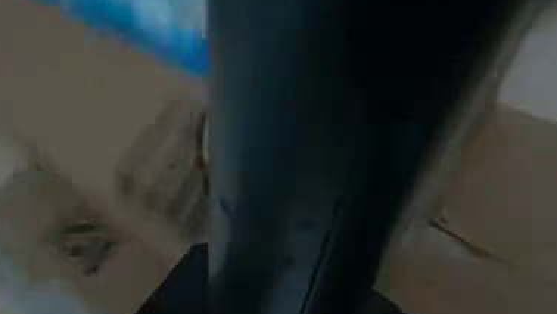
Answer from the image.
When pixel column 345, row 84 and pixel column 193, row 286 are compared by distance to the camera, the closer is pixel column 345, row 84.
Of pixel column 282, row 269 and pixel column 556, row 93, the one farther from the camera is pixel column 556, row 93.
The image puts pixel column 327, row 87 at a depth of 0.043 m.
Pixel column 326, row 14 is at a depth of 0.039 m.
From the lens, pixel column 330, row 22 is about 0.039 m away.
